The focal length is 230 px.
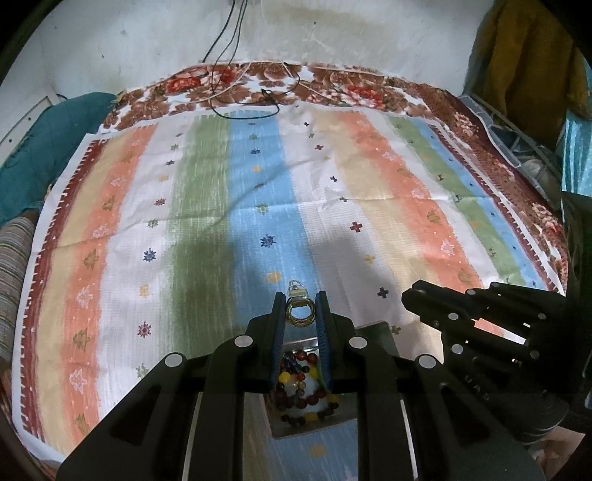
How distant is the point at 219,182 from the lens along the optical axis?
39.0 cm

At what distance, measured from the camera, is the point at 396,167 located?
0.484m

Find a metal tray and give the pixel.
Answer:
[307,342]

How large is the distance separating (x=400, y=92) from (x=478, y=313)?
0.980 m

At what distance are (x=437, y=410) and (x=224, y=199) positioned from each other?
1.270ft

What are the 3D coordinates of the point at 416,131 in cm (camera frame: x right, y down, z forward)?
(39.6, -38.4, 63.4)

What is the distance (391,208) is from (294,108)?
424 millimetres

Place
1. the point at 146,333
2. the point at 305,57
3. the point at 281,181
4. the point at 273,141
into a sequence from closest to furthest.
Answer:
1. the point at 146,333
2. the point at 281,181
3. the point at 273,141
4. the point at 305,57

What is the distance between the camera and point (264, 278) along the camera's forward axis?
11.84 inches

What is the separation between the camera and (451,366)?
0.084m

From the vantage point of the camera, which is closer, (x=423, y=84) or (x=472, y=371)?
(x=472, y=371)

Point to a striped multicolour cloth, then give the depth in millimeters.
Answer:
(259,185), 394 millimeters

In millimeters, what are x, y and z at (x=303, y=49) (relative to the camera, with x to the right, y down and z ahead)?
(14, -773, 656)

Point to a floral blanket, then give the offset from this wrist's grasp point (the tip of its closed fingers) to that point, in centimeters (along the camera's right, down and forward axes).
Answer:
(333, 85), offset (12.4, -61.8, 55.4)

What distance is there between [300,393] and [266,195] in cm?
30.4

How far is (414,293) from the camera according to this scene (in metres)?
0.147

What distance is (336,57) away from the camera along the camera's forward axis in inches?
27.72

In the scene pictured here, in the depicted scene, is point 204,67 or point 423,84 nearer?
point 204,67

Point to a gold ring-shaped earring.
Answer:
(299, 313)

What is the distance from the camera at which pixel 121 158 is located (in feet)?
1.342

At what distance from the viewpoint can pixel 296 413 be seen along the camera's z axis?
203 millimetres
